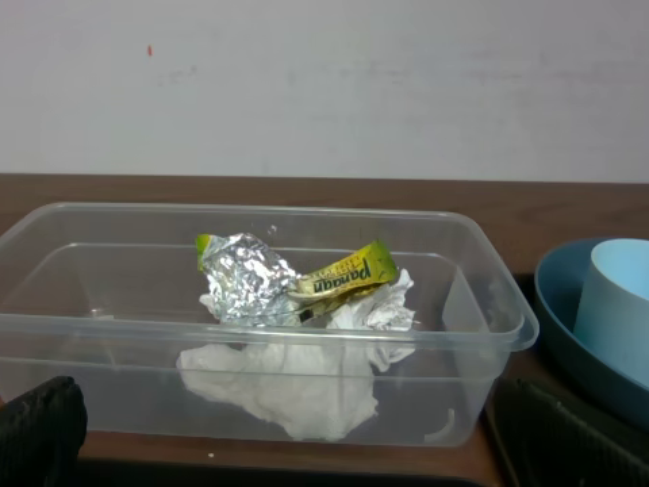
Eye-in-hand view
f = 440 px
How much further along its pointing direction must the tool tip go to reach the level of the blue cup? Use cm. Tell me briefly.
13.5 cm.
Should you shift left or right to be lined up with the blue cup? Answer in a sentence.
The answer is right.
